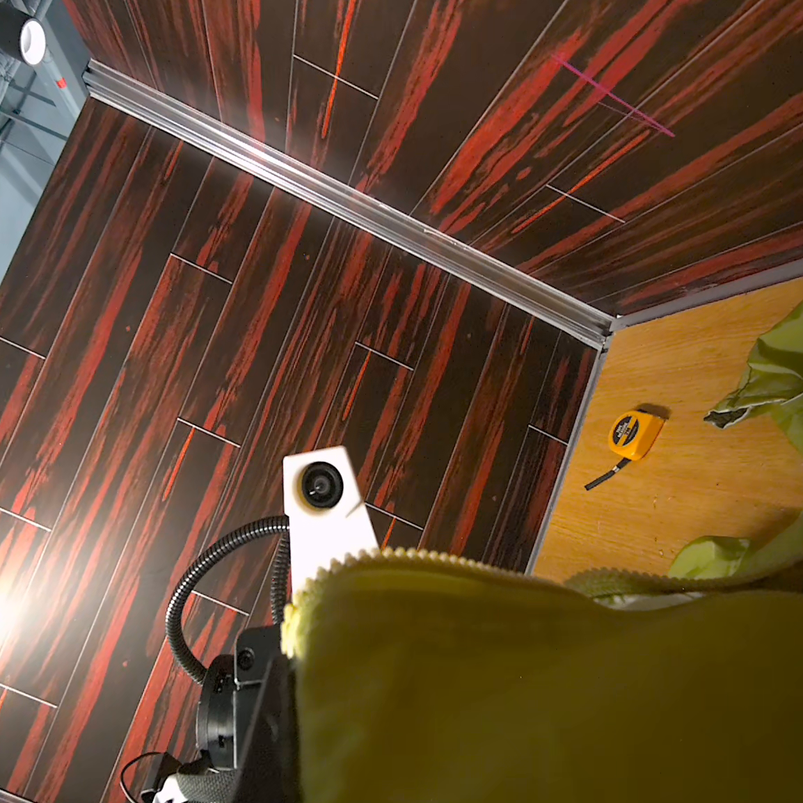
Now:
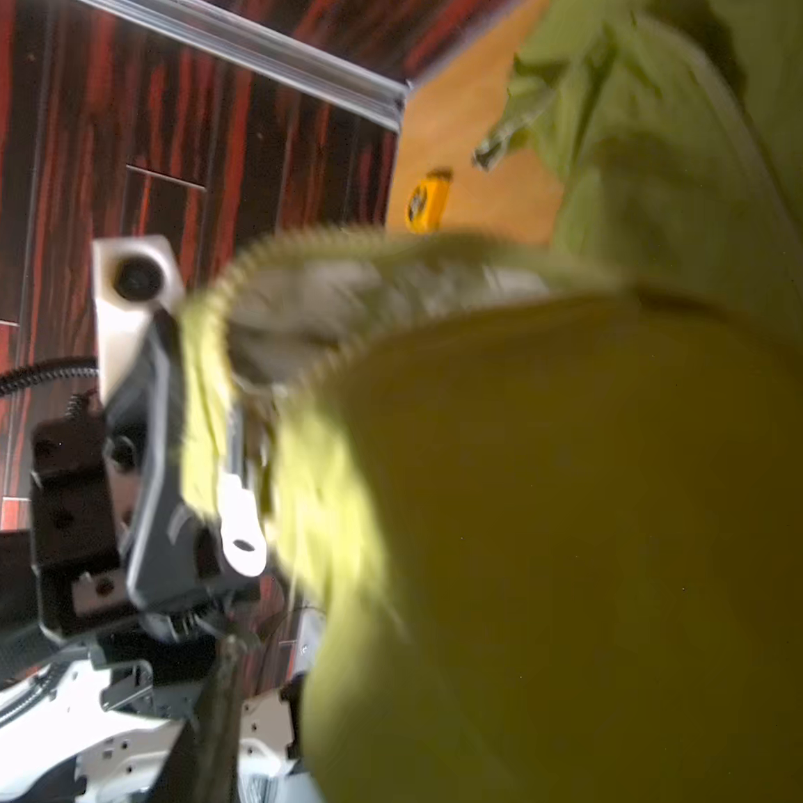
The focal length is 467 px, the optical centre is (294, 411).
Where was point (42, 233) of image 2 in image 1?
[278, 380]
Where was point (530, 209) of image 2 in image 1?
[770, 477]
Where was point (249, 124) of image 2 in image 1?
[461, 325]
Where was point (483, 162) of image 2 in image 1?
[718, 420]
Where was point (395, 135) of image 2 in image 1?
[595, 354]
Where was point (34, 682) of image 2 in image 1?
hidden
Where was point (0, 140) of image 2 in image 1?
[269, 309]
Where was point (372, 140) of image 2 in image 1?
[572, 355]
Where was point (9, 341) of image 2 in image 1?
[230, 457]
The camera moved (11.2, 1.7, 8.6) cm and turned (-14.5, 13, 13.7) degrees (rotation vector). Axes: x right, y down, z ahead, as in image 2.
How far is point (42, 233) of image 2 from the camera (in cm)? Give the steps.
Same point in image 1: (278, 380)
Lens distortion: small, but non-square pixels can throw off triangulation
Depth by eye ≈ 62.9 cm
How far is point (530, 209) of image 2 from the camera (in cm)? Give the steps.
Same point in image 1: (770, 477)
Lens distortion: small, but non-square pixels can throw off triangulation
Depth by eye ≈ 44.7 cm
